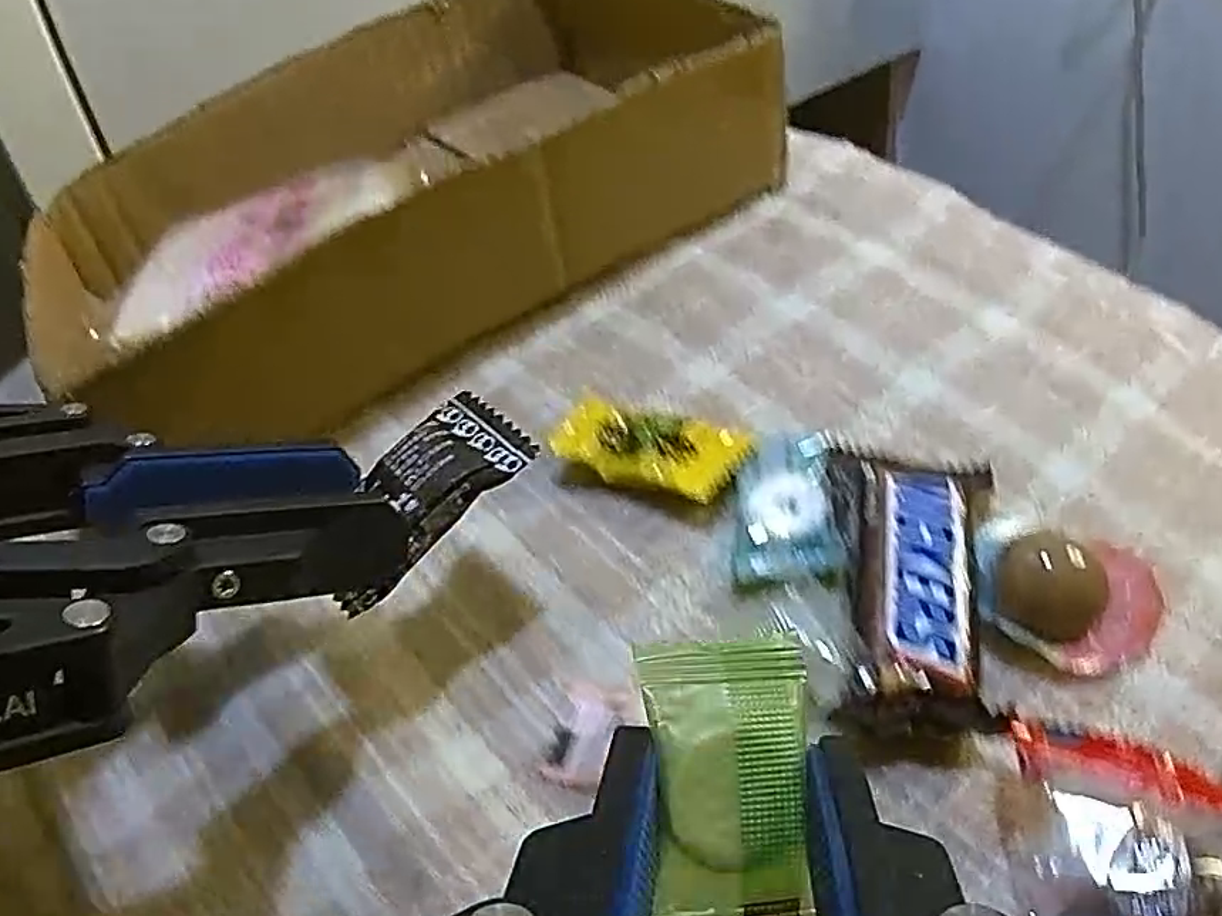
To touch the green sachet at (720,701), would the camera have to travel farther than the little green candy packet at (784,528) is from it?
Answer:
no
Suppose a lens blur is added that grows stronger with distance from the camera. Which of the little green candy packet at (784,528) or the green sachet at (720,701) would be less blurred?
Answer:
the green sachet
